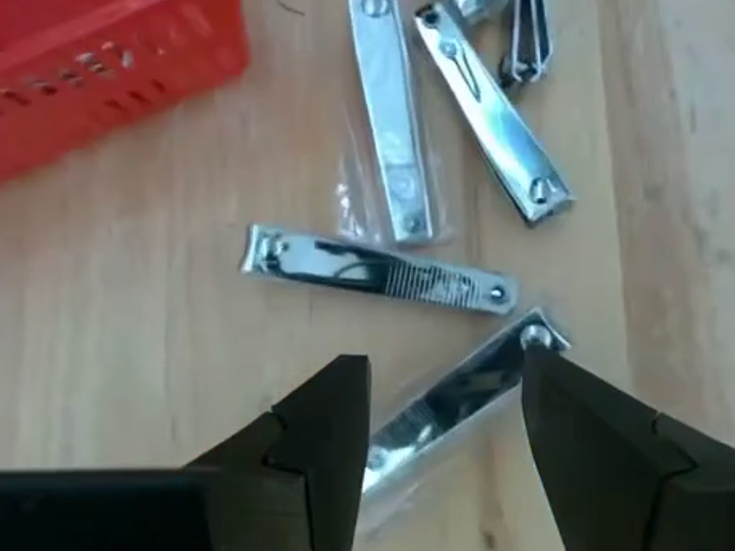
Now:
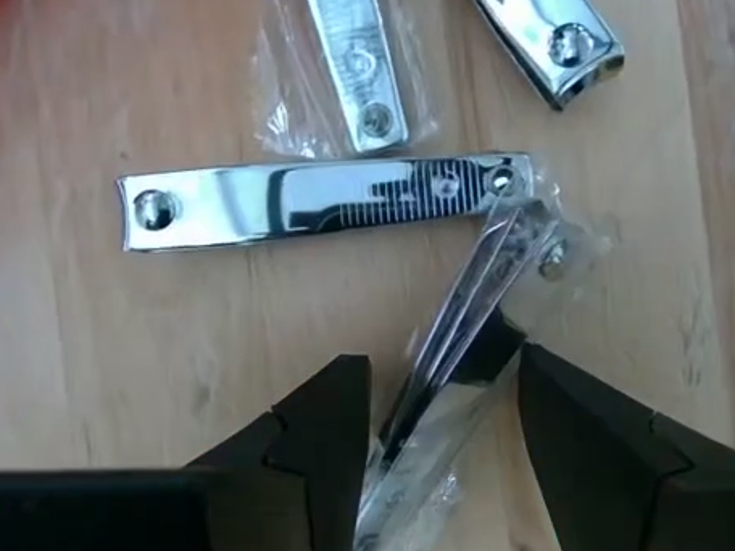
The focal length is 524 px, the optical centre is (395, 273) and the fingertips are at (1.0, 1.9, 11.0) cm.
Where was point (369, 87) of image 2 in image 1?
[409, 201]
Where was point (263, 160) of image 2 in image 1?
[330, 240]
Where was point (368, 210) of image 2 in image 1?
[405, 287]
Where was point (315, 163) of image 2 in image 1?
[369, 246]
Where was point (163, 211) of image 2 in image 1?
[271, 250]
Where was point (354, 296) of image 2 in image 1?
[387, 346]
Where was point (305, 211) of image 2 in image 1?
[360, 279]
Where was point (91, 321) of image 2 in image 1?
[191, 338]
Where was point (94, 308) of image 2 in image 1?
[195, 329]
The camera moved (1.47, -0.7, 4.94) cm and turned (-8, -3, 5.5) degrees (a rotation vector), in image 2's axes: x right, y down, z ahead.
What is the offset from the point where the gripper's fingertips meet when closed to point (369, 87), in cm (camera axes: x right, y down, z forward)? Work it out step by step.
Same point in image 1: (409, 201)
Lens distortion: small
Without the rotation = (409, 201) rotated by (8, 3, -5.5) degrees = (427, 122)
Disparity in x = 427 - 369 = 58 px
Pixels from centre = 427 - 395 = 32 px
Depth = (focal length * move right - pixels from centre * move ahead) / disparity = (524 * 1.47 - 32 * 4.94) / 58 = (770.28 - 158.08) / 58 = 612.2 / 58 = 10.6 cm
Right of the camera = (x - centre x) * depth / focal length = (369 - 395) * 10.6 / 524 = -0.5 cm
Down from the camera = (y - centre y) * depth / focal length = (87 - 273) * 10.6 / 524 = -3.8 cm
From the fingertips = (right, down, depth) - fingertips = (-0.5, -3.8, 10.6) - (1.0, 1.9, 11.0) = (-1.5, -5.7, -0.4) cm
Between the fingers? no
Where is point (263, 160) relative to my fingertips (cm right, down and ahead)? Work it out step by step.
Same point in image 1: (330, 240)
Lens distortion: small
Without the rotation = (330, 240) rotated by (8, 3, -5.5) degrees = (350, 171)
Disparity in x = 350 - 263 = 87 px
Pixels from centre = 350 - 395 = -45 px
Depth = (focal length * move right - pixels from centre * move ahead) / disparity = (524 * 1.47 - (-45) * 4.94) / 87 = (770.28 - (-222.3)) / 87 = 992.58 / 87 = 11.4 cm
Right of the camera = (x - centre x) * depth / focal length = (263 - 395) * 11.4 / 524 = -2.9 cm
Down from the camera = (y - centre y) * depth / focal length = (160 - 273) * 11.4 / 524 = -2.5 cm
From the fingertips = (right, down, depth) - fingertips = (-2.9, -2.5, 11.4) - (1.0, 1.9, 11.0) = (-3.9, -4.4, 0.4) cm
Between the fingers? no
